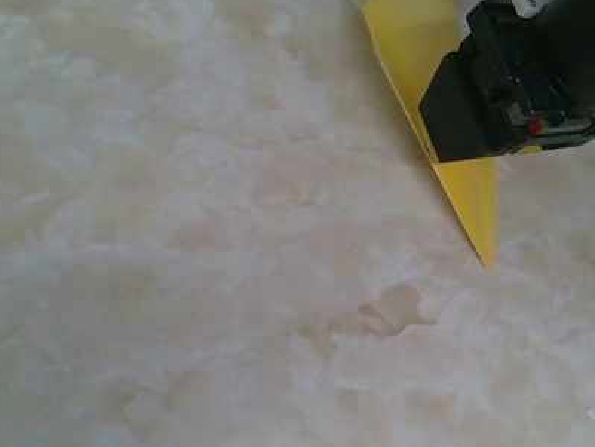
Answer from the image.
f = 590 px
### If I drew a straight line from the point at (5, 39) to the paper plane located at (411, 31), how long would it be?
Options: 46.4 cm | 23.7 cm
23.7 cm

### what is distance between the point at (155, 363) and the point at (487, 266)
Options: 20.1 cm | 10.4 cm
20.1 cm

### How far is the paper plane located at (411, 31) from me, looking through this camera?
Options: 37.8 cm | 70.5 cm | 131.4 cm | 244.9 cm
37.8 cm

